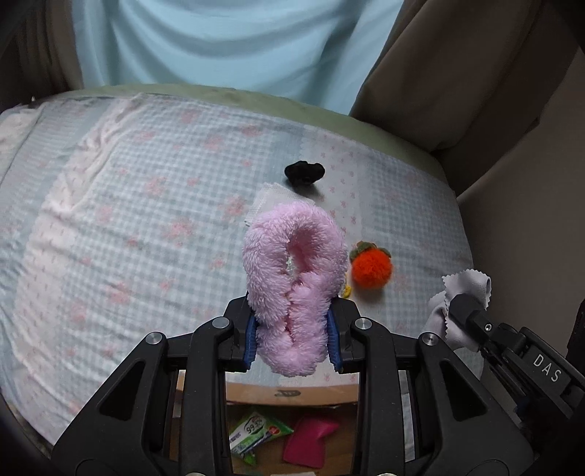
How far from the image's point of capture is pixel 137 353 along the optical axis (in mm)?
52

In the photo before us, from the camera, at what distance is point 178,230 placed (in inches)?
13.99

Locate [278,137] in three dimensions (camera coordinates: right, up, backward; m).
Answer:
(-0.033, 0.203, -0.503)

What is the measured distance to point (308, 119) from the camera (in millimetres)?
558

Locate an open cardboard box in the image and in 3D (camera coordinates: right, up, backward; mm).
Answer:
(293, 399), at (0, -212, -213)

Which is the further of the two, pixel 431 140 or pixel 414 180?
pixel 431 140

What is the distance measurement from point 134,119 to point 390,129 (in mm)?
775

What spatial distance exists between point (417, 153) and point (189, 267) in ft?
2.425

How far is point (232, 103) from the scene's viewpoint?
1.718 feet

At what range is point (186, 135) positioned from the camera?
44.3 centimetres

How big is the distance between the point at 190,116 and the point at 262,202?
11.69 inches

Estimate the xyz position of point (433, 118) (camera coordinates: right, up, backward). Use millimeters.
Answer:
(445, 335, -558)

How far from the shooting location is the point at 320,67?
0.679 meters

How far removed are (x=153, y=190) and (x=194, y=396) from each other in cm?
42.1

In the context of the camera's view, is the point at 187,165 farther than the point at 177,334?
Yes

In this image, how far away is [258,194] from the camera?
0.424 metres

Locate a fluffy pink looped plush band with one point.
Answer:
[293,271]

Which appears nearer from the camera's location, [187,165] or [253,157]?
[187,165]

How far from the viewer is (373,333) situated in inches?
2.71
